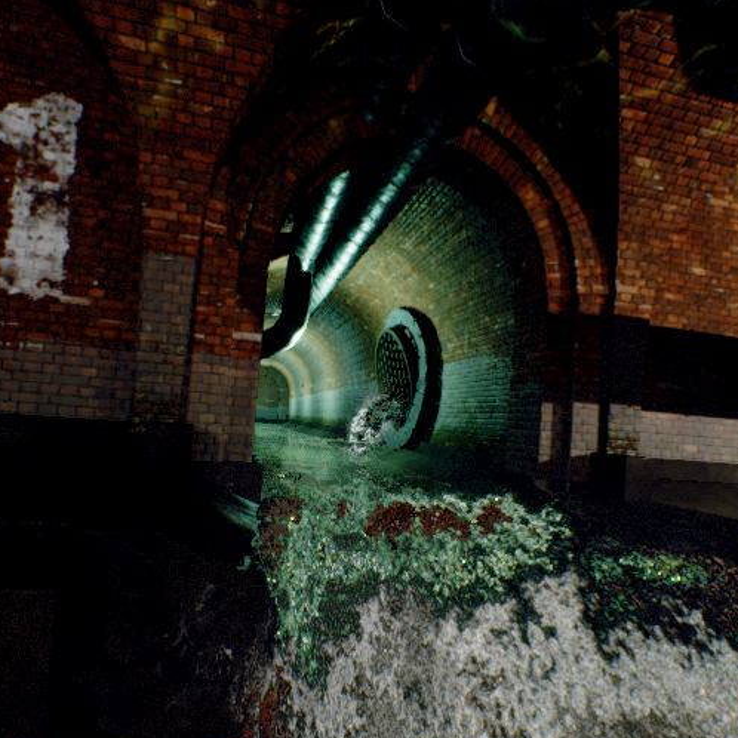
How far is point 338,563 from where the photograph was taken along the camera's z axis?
3.02 m

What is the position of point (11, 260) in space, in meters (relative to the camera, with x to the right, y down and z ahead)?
(-3.19, -0.96, 4.13)

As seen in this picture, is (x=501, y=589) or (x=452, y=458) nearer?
(x=501, y=589)

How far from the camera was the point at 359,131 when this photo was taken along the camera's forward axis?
5.17m

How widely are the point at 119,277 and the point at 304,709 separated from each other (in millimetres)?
3865

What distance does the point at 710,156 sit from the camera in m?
5.40

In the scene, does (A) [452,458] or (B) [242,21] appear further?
(A) [452,458]

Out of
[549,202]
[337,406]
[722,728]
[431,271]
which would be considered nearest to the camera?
[722,728]

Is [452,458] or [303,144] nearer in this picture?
[303,144]

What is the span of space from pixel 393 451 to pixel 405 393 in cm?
144

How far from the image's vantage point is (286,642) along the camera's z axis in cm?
227

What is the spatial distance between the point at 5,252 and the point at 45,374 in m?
1.13

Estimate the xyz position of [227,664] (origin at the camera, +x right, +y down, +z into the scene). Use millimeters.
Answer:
(-688, 1440, 2185)

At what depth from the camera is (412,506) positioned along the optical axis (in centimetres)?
624

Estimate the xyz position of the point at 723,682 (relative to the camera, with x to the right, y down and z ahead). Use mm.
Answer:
(2217, 1968, 2963)

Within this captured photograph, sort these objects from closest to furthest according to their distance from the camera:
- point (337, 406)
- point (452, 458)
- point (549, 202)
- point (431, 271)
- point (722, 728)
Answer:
point (722, 728), point (549, 202), point (452, 458), point (431, 271), point (337, 406)

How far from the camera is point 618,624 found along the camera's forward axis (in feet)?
10.4

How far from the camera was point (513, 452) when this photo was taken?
19.4 feet

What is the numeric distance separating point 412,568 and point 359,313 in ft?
36.6

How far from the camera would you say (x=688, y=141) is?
5.26 m

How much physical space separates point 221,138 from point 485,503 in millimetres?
4939

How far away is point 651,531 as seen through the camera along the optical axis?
418 centimetres

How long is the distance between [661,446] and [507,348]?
2538 mm
